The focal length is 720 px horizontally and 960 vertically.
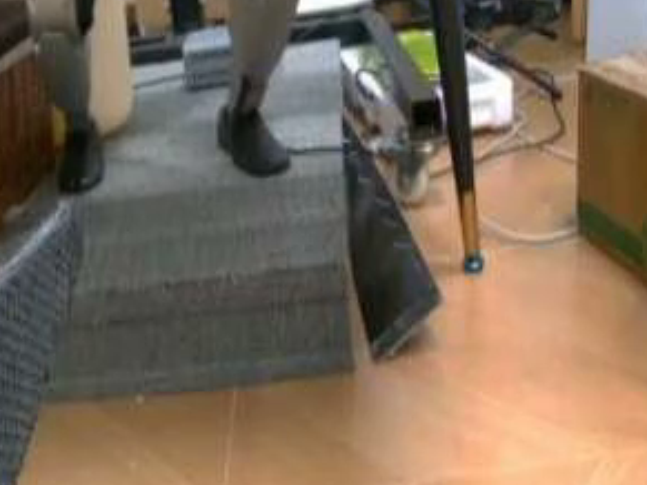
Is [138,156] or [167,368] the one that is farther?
[138,156]

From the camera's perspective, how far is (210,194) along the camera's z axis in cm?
108.4

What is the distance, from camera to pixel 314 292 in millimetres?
880

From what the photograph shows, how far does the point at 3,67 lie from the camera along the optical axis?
3.486 feet

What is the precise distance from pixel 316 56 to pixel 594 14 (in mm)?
625

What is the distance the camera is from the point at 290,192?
1050 millimetres

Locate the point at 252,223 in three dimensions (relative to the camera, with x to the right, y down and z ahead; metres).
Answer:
(-0.097, -0.020, 0.986)

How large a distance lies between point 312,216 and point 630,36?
2.860 ft

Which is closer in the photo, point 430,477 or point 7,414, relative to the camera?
point 7,414

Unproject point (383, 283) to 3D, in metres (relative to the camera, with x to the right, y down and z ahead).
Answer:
(0.081, 0.041, 0.965)

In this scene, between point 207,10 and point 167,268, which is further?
point 207,10

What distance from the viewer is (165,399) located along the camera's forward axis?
0.908 m

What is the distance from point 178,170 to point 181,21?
0.698m

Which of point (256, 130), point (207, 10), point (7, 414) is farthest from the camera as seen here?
point (207, 10)

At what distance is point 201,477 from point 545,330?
17.81 inches

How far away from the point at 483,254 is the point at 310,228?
11.68 inches

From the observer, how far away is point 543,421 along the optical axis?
2.613 ft

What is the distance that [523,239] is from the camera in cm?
111.4

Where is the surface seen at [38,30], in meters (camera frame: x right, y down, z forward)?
(-0.383, -0.215, 0.960)

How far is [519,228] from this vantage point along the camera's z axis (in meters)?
1.149

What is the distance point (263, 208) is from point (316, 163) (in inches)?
5.60

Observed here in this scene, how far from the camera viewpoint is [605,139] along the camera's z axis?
1017 mm

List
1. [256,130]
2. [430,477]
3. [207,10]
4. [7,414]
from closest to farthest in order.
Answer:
[7,414], [430,477], [256,130], [207,10]
